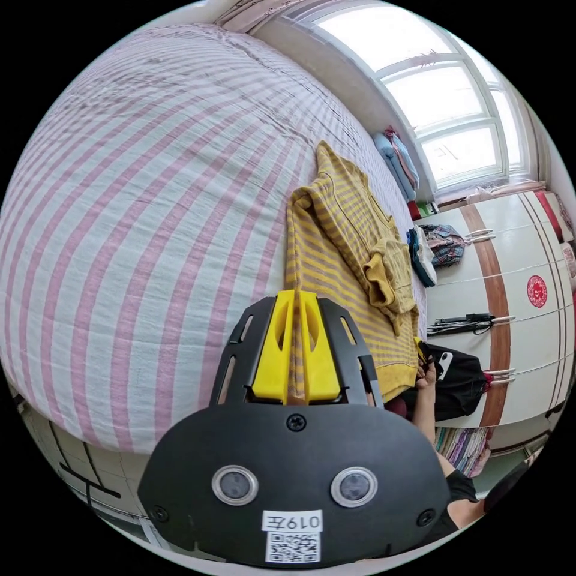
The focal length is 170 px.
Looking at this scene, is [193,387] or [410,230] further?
[410,230]

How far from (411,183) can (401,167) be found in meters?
0.22

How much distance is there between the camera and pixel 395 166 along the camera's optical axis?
103.3 cm

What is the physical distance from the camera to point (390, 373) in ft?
1.15

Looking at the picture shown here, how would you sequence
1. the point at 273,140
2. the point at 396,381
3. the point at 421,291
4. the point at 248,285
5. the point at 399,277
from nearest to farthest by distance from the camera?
the point at 248,285 → the point at 273,140 → the point at 396,381 → the point at 399,277 → the point at 421,291

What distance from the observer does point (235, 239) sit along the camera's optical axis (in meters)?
0.17

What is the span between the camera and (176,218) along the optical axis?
4.99 inches

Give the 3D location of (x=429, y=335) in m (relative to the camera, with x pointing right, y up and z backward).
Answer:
(1.400, -0.441, -1.321)

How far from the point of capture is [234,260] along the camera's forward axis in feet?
0.54

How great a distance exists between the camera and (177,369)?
0.11m

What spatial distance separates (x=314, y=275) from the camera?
0.23 meters

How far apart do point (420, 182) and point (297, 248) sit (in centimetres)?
239.2

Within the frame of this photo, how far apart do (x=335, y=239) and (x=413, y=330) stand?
0.61 m

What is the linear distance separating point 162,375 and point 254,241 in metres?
0.16

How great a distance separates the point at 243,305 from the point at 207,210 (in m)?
0.10

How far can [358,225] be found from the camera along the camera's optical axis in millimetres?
340

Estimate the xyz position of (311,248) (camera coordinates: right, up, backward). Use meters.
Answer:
(0.030, 0.060, -0.233)

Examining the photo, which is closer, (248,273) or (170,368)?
(170,368)

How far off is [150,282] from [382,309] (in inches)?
16.16

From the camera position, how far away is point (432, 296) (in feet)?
4.59

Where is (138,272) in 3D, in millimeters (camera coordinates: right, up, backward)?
(-117, 14, -99)

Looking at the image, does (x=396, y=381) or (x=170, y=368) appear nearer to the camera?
(x=170, y=368)

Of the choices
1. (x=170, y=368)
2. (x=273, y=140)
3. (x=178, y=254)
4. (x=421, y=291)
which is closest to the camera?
(x=170, y=368)
